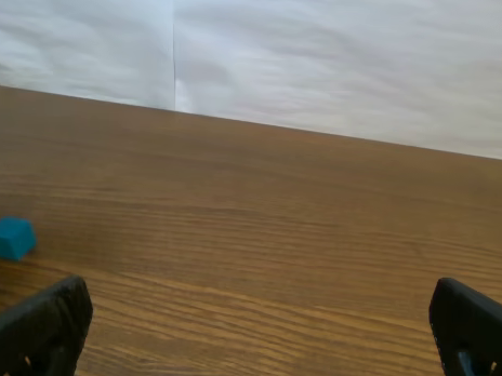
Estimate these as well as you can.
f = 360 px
Which edge of the photo, right or left, is the blue cube at [9, 236] farther from?
Answer: right
If a rail moved the gripper sideways until it reached the blue cube at [9, 236], would it carry the gripper right or left in the camera image?
Answer: left
